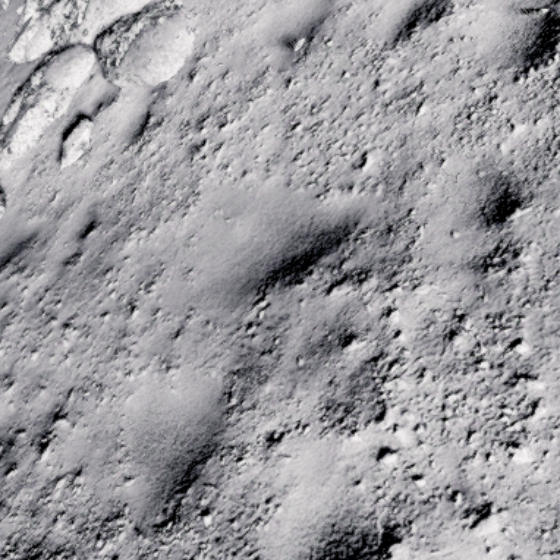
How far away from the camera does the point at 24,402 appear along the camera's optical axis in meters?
4.31

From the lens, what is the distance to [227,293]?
3.84 metres

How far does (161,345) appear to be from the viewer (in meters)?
3.90

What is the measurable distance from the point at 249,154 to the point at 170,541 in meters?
3.20

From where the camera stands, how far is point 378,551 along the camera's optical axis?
2671mm

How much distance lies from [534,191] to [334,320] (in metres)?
1.52

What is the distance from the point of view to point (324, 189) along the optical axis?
3886 mm

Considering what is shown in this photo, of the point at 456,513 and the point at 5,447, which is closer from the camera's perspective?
the point at 456,513

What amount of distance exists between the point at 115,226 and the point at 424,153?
3.22 m

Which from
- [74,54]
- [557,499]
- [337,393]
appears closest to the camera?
[557,499]

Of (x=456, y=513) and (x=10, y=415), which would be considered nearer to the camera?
(x=456, y=513)

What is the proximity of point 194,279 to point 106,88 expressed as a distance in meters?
3.75

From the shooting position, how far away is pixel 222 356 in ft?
11.8

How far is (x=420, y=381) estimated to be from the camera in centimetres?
292

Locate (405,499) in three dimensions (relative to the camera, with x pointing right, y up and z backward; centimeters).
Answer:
(66, -116, -272)

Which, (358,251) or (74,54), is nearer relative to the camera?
(358,251)

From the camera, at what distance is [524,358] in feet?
9.05

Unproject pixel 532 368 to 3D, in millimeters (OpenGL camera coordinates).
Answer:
(1348, -459, -2724)

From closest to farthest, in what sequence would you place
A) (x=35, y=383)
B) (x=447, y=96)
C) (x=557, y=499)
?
(x=557, y=499), (x=447, y=96), (x=35, y=383)

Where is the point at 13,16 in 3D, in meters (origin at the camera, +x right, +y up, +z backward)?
(-6.10, 6.03, -9.72)

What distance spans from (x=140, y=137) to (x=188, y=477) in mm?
3882

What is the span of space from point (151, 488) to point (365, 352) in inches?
69.3

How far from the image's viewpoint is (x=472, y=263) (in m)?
3.09
